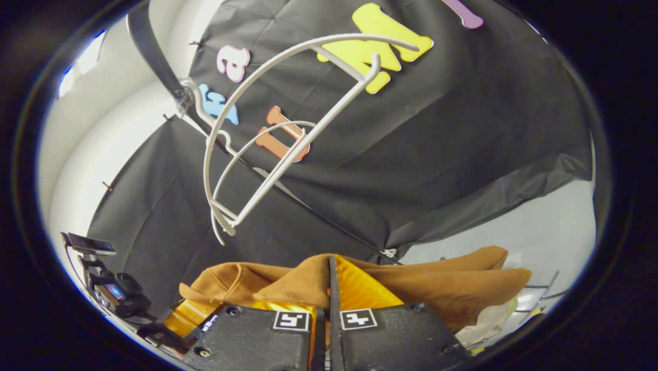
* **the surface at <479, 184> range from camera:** 814 millimeters
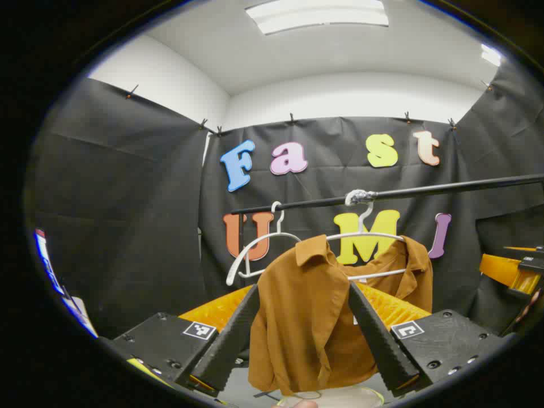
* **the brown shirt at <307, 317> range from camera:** 248 millimeters
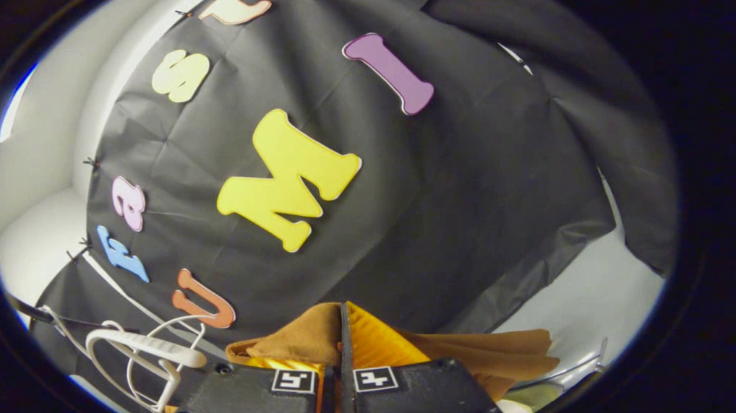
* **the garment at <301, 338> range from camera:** 95 millimeters
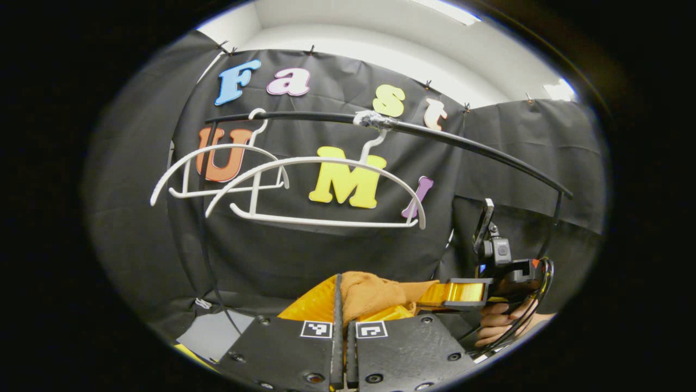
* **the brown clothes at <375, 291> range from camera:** 101 millimeters
